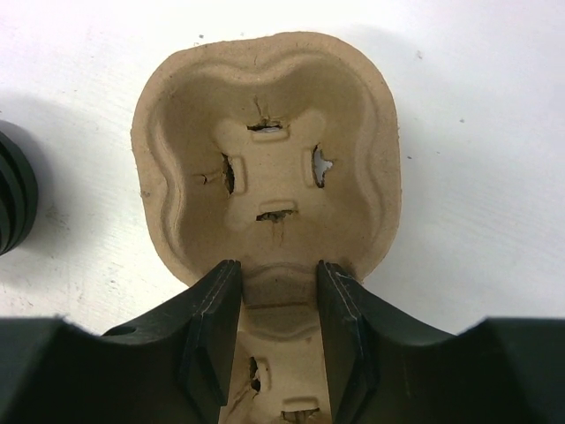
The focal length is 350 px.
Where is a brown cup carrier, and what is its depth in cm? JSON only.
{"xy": [266, 137], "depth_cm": 16.1}
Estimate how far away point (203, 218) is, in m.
0.154
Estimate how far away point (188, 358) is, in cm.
6.7
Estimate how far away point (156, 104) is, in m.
0.134
